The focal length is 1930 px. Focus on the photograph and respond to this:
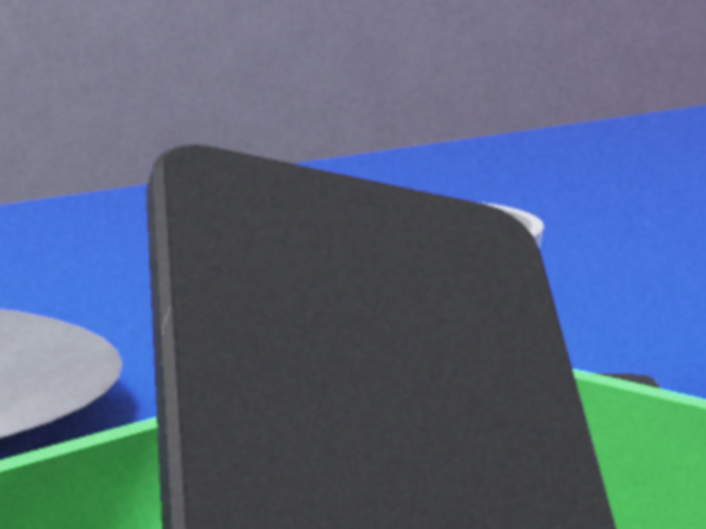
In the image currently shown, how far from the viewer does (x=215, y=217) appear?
1.100 ft

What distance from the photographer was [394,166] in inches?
47.05

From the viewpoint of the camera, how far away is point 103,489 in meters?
0.404

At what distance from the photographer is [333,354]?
0.319 metres

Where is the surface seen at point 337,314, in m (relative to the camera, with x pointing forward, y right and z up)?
(0.327, -0.003, -0.009)

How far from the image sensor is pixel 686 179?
1.148 metres

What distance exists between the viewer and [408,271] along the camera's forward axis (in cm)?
34.3

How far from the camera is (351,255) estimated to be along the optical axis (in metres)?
0.341

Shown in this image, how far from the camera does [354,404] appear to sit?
31.2cm

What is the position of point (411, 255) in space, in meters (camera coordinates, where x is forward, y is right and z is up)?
(0.347, 0.011, 0.002)

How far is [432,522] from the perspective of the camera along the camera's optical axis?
11.72 inches
